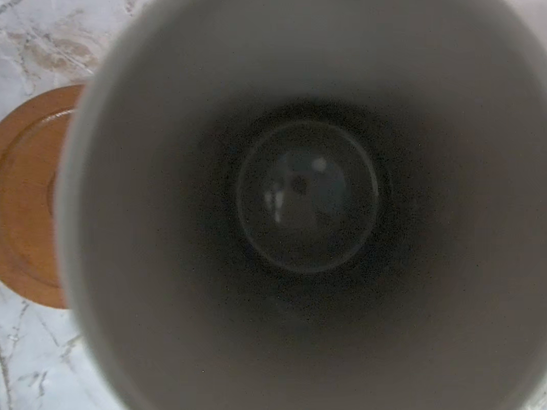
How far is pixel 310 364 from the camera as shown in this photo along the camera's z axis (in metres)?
0.084

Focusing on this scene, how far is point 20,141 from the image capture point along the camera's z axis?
0.196m

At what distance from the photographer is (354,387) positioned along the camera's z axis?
0.237 feet

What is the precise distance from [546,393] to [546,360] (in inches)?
7.69

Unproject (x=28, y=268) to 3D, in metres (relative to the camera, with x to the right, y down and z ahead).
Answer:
(-0.119, 0.029, 0.192)

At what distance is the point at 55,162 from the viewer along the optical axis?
197 mm

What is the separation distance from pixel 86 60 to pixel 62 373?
0.158 m

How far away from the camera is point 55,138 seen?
0.646ft

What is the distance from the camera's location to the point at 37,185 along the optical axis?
0.196 metres

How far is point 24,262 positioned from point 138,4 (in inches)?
5.69

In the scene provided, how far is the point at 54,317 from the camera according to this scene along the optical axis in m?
0.200

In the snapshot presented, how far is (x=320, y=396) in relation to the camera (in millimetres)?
71

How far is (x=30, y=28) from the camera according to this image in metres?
0.213

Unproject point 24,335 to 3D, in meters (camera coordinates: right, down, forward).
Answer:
(-0.125, 0.062, 0.200)

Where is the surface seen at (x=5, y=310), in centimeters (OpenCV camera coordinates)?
(-13.5, 5.0, 20.1)
